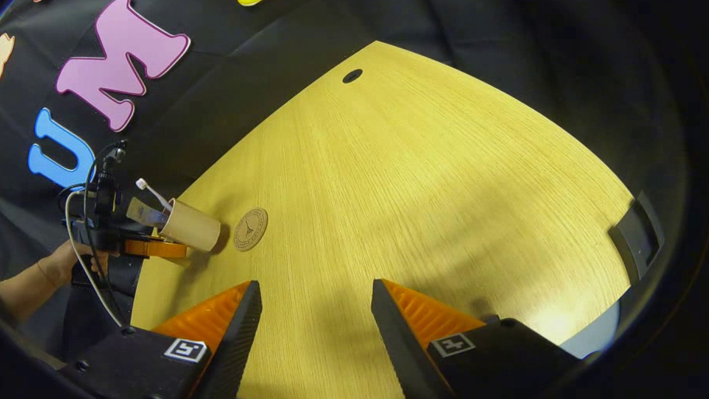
Tell me the distance from the viewpoint to the cup near column 191, row 226.
Roughly 35.6 centimeters from the viewpoint.
Which is the more faraway one, pixel column 296, row 122 or pixel column 362, row 178?
Pixel column 296, row 122 is further away.
How far does the camera sit from the coaster near column 250, row 229?
Approximately 39.8 centimeters.
What depth would a depth sensor at the camera report for pixel column 118, row 125?
43.6 centimeters or so.
